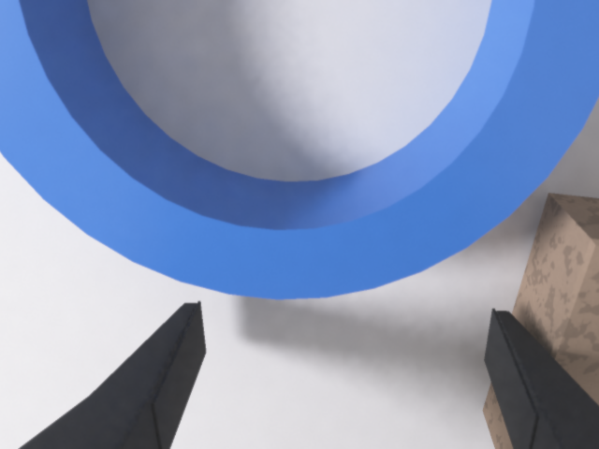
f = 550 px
| the surface at column 78, row 144 distance from the surface at column 197, row 123 (centimetres) | 3 |
| the surface at column 461, row 292 distance from the surface at column 382, row 446 (centimetres) | 5 |
| the surface at column 461, row 98 distance from the surface at column 261, row 178 (centimetres) | 4 |
| z offset the surface at column 382, row 446 from the surface at column 461, row 98 (centimetres) | 5 |
| greater camera distance (the surface at column 78, row 144, the surface at column 261, row 178) | surface at column 261, row 178 |
| the surface at column 197, row 123 camera distance (centimetres) | 12 |
| viewer distance to the surface at column 461, row 292 (centimetres) | 13 |
| distance from camera to the surface at column 373, row 14 (centimetres) | 10 |
